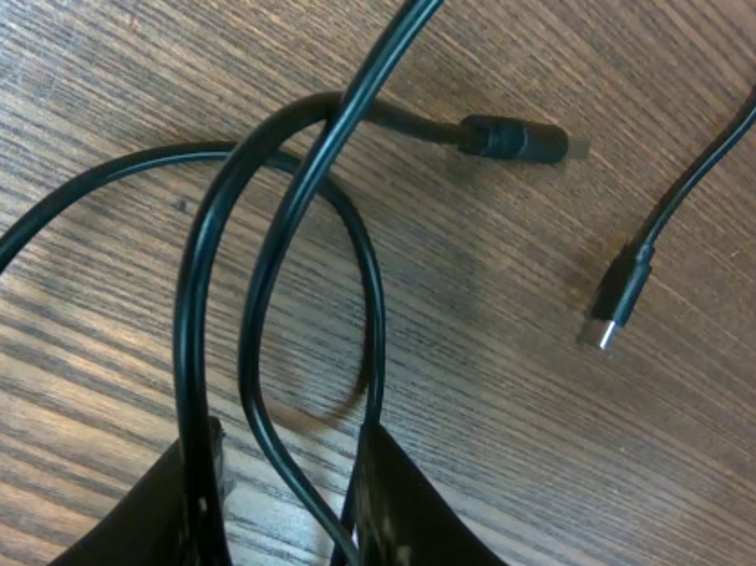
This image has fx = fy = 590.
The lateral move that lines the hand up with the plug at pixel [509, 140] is 4.6 centimeters to the right.
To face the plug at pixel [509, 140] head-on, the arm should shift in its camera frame up.
